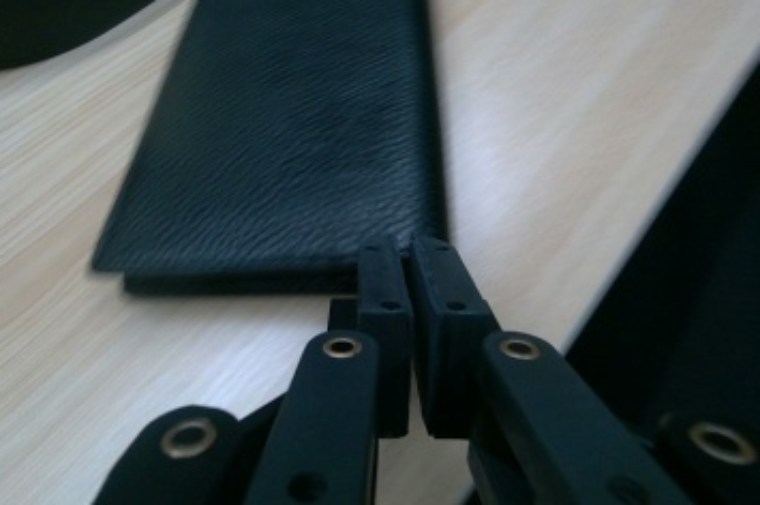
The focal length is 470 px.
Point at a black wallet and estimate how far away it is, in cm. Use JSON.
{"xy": [285, 167], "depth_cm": 14.0}
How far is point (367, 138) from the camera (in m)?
0.142
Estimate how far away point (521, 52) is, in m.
0.167
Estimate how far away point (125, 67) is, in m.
0.200
